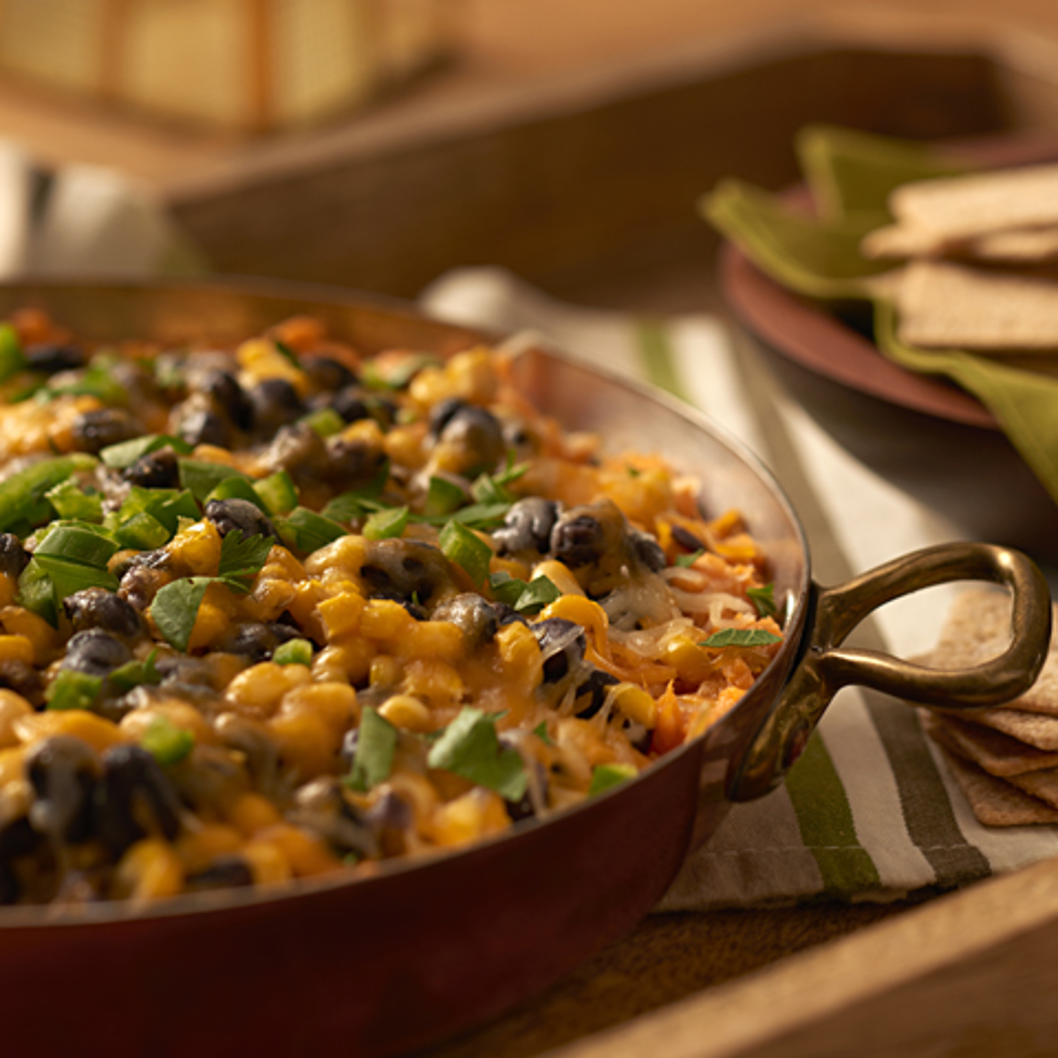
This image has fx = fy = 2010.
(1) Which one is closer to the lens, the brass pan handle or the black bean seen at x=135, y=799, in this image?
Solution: The black bean is closest.
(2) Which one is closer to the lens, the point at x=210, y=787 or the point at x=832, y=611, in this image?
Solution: The point at x=210, y=787 is closest.
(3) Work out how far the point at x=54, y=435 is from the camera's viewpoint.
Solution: About 12.8 inches from the camera.
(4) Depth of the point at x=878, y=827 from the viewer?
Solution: Roughly 11.8 inches from the viewpoint.
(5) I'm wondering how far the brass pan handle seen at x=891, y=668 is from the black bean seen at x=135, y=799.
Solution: ~4.1 inches
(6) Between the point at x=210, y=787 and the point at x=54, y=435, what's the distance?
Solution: Just about 4.0 inches.
